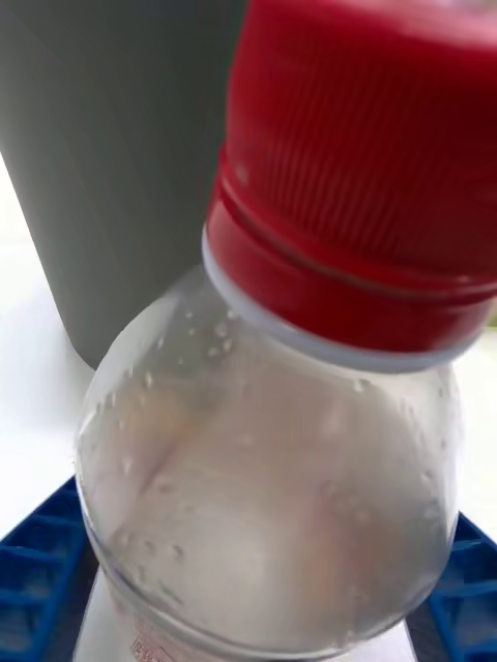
### Based on this photo, what's the distance between the surface at (62, 338) and the surface at (469, 414) in centimeters? Round it.
28 cm

### The surface at (476, 358) — depth in centimeters? Round it.
31 cm

### Depth reading at the surface at (26, 68) in centimeters? Round it.
12 cm

